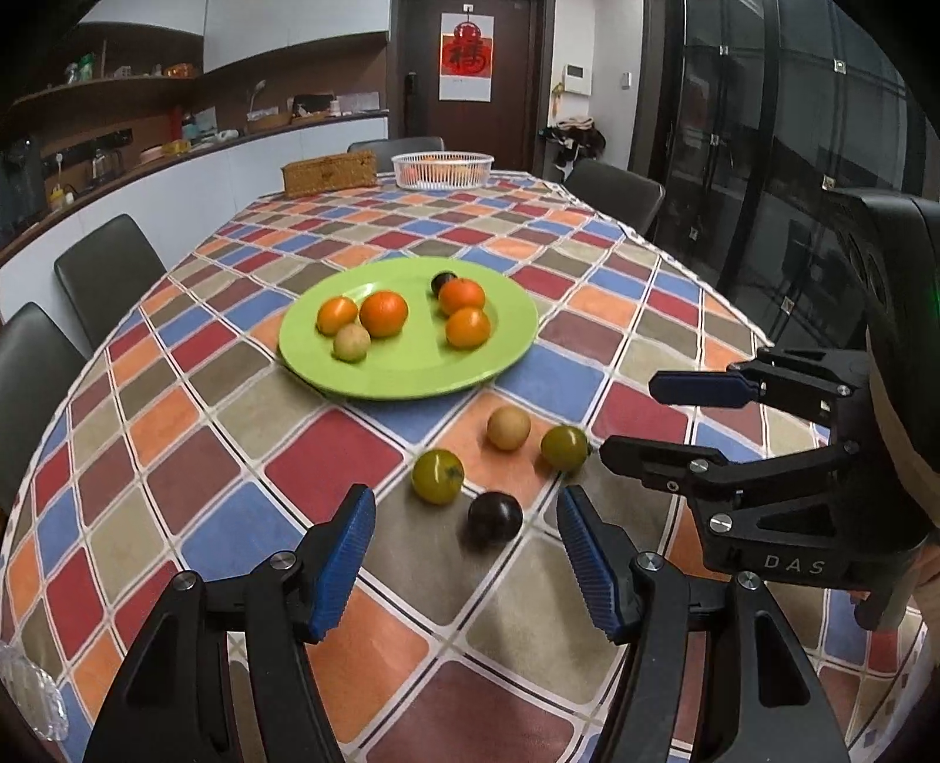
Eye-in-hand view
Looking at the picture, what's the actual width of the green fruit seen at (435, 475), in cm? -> 2.6 centimetres.
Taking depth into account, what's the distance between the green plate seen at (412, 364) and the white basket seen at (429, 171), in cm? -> 69.6 centimetres.
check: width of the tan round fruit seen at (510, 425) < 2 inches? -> Yes.
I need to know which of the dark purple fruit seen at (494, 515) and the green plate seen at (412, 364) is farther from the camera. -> The green plate.
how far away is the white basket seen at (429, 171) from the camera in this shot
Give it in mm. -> 731 millimetres.
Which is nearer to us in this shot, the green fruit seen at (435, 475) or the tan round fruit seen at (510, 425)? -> The green fruit.
